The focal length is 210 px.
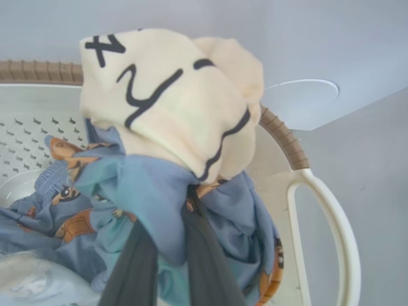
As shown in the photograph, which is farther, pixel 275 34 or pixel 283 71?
pixel 283 71

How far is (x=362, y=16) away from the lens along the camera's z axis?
0.122 m

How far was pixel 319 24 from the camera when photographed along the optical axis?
0.123 meters

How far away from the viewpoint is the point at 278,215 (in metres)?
0.173

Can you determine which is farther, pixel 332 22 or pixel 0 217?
pixel 0 217

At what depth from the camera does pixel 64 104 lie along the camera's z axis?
12.5 centimetres

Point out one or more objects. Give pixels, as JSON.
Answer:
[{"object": "clothes", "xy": [166, 118]}]

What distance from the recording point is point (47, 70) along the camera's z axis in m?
0.109

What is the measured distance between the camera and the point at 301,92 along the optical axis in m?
0.201

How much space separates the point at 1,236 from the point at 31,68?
0.135m

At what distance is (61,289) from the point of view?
5.33 inches

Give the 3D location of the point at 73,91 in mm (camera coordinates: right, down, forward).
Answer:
(-82, -39, 122)

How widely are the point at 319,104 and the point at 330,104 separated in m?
0.013

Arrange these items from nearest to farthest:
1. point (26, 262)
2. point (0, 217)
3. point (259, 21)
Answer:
1. point (259, 21)
2. point (26, 262)
3. point (0, 217)

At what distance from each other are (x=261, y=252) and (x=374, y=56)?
0.162m

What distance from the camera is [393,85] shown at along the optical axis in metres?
0.210

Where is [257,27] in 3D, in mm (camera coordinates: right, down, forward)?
(30, -70, 118)

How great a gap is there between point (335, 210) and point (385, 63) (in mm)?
125
